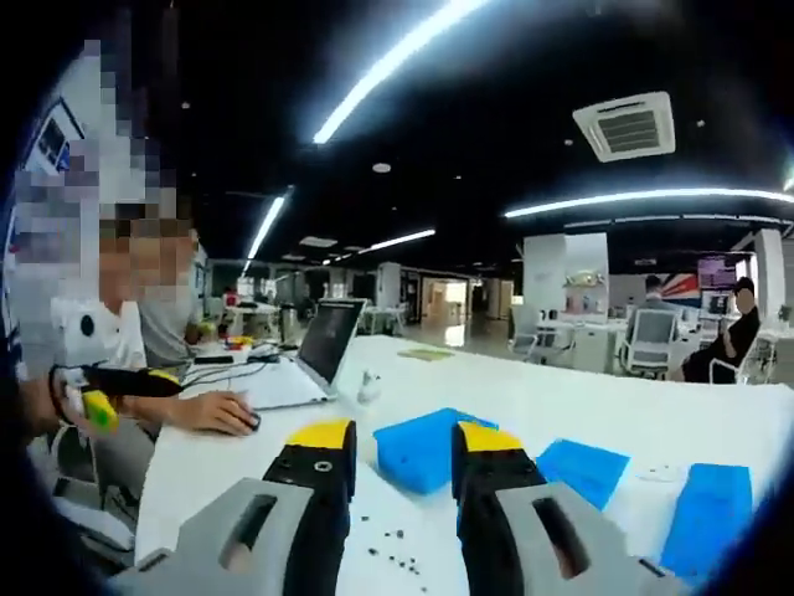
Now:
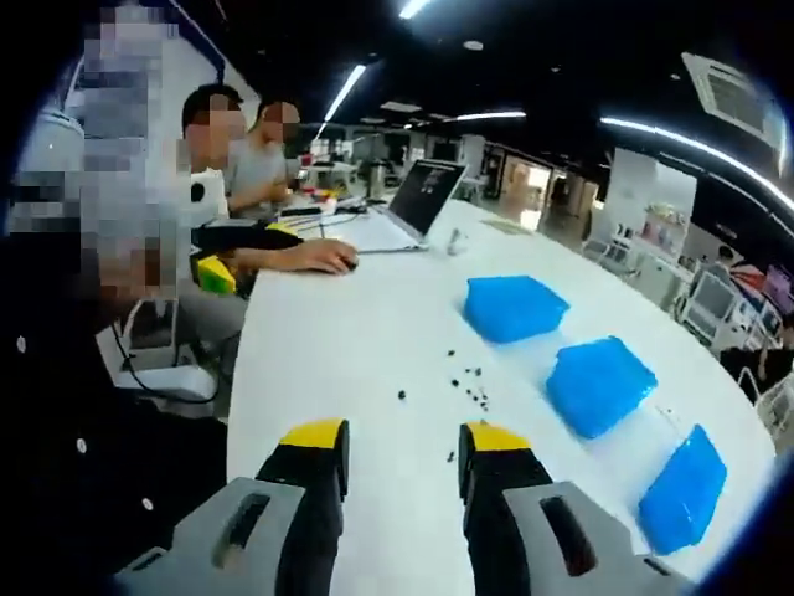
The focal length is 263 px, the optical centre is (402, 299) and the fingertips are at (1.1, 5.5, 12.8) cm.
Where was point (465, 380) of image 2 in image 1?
[386, 546]
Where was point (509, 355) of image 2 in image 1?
[436, 505]
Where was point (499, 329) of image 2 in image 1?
[420, 479]
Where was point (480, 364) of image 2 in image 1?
[401, 525]
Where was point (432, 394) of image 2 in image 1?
[345, 568]
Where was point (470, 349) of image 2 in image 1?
[388, 510]
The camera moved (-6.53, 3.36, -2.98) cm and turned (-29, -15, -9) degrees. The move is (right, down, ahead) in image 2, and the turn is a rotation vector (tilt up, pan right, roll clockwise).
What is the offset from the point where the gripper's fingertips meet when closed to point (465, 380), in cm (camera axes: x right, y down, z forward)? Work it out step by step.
Same point in image 1: (386, 546)
Lens distortion: too large to triangulate
Estimated depth ~ 30.3 cm
Right of the camera ~ 7.7 cm
Down from the camera ~ 9.9 cm
From the fingertips = (right, down, depth) - fingertips = (7.7, 9.9, 30.3) - (1.1, 5.5, 12.8) = (6.6, 4.4, 17.5) cm
Would the fingertips close on that exact spot? no
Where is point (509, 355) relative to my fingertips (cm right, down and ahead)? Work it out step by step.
Same point in image 1: (436, 505)
Lens distortion: too large to triangulate
Estimated depth ~ 35.0 cm
Right of the camera ~ 15.3 cm
Down from the camera ~ 8.1 cm
From the fingertips = (right, down, depth) - fingertips = (15.3, 8.1, 35.0) - (1.1, 5.5, 12.8) = (14.2, 2.6, 22.2) cm
Would the fingertips close on that exact spot? no
